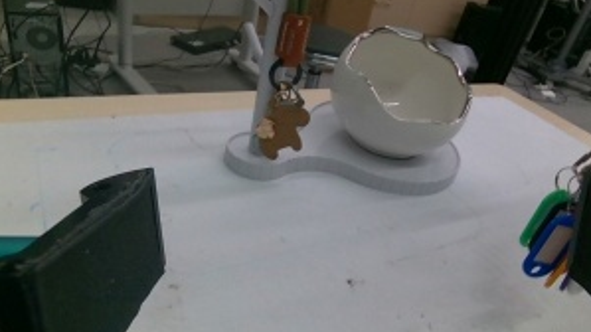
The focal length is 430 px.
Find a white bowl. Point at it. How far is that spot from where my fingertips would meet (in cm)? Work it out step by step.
Where the fingertips would meet: at (359, 192), depth ≈ 11.4 cm
White bowl: at (404, 93), depth ≈ 47.1 cm
Ahead = object depth - fingertip depth = 47.1 - 11.4 = 35.7 cm
Right of the fingertips ≈ 8.0 cm
Down from the fingertips ≈ -8.4 cm
Distance = √(ahead² + right² + down²) = √(35.7² + 8.0² + (-8.4)²) = 37.5 cm
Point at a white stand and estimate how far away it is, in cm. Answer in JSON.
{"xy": [338, 159], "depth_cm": 39.9}
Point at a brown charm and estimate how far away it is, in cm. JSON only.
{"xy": [283, 129], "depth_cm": 35.3}
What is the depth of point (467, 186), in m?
0.439
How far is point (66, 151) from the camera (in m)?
0.343
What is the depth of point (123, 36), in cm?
170.3
